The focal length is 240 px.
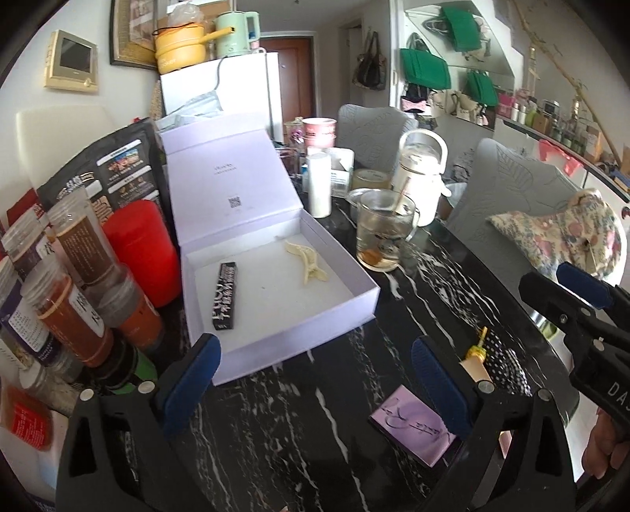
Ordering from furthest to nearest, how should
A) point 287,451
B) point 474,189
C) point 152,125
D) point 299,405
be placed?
point 474,189 → point 152,125 → point 299,405 → point 287,451

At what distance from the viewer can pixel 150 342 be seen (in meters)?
0.26

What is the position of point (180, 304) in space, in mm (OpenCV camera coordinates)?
(-208, 59, 336)

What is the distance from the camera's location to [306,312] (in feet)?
1.04

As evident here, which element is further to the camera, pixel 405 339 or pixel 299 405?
pixel 405 339

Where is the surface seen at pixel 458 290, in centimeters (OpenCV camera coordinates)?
(23.3, 3.9, 33.9)

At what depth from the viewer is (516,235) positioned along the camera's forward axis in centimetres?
36.5

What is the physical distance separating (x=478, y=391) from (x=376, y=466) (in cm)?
19.1

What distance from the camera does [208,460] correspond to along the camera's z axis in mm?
174

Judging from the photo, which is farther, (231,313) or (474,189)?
(474,189)

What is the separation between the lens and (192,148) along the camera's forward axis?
1.351 ft

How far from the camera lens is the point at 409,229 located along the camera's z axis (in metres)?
0.32

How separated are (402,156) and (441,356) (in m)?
0.42

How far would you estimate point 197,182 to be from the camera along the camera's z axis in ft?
1.28

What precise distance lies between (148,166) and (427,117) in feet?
7.07

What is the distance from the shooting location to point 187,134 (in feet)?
1.26

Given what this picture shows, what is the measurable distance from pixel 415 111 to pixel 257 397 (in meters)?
2.12
